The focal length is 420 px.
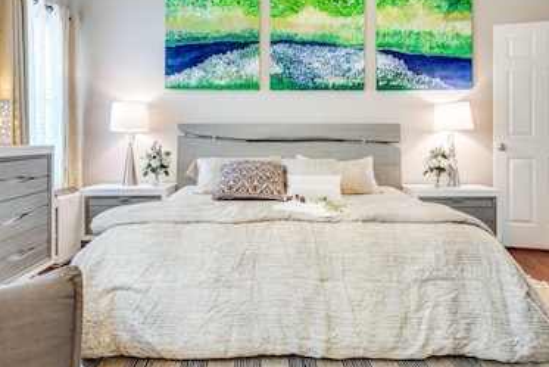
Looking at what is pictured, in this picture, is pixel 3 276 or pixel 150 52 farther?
pixel 150 52

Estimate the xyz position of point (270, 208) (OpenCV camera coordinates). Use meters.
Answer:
(-0.02, 0.14, 2.53)

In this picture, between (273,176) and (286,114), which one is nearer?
(273,176)

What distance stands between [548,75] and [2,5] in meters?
4.55

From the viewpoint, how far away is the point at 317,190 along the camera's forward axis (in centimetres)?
309

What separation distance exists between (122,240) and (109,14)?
111 inches

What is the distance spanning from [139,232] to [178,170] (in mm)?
1997

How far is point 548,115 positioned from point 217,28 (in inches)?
125

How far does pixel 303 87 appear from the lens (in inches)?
157

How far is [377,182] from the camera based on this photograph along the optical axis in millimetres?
4013

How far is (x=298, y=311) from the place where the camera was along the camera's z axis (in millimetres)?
1998

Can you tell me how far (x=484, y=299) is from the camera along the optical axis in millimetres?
1988

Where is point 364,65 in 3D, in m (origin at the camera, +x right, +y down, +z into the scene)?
(0.88, -1.16, 3.96)

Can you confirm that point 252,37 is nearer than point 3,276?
No

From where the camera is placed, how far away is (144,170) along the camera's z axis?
152 inches

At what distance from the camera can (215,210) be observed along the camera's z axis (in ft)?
8.17

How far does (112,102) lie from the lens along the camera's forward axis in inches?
161

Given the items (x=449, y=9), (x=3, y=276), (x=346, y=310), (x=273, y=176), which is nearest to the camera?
(x=346, y=310)

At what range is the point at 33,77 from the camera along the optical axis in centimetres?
343

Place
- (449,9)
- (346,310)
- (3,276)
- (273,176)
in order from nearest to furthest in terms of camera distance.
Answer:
(346,310)
(3,276)
(273,176)
(449,9)

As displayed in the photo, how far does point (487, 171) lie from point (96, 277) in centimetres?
360

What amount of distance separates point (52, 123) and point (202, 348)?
2.73 m

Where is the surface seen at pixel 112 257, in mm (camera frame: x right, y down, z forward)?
(-771, 339, 2064)
